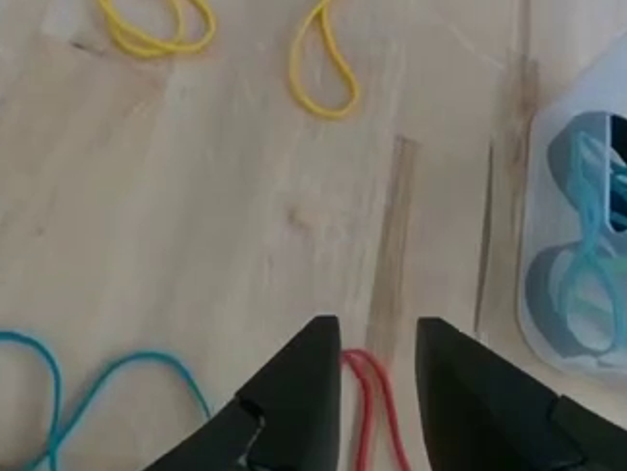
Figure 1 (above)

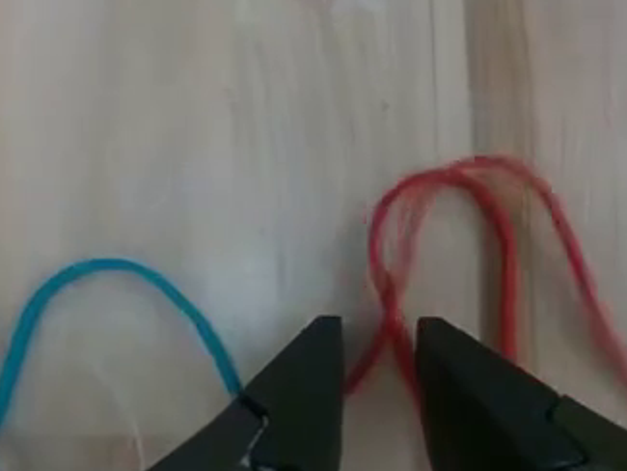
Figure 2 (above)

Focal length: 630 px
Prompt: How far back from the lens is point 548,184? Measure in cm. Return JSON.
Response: {"result_cm": 11.3}

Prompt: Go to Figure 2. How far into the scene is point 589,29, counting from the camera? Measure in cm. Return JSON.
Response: {"result_cm": 11.6}

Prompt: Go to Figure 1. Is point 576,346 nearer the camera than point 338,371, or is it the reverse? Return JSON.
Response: {"result": "point 338,371"}

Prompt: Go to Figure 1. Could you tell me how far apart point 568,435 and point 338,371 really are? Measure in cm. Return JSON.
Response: {"result_cm": 3.0}

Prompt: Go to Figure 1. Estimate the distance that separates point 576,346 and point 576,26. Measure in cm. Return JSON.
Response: {"result_cm": 16.7}

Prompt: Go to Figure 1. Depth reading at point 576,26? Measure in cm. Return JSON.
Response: {"result_cm": 30.5}

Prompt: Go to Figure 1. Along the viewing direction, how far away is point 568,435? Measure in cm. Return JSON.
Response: {"result_cm": 6.6}

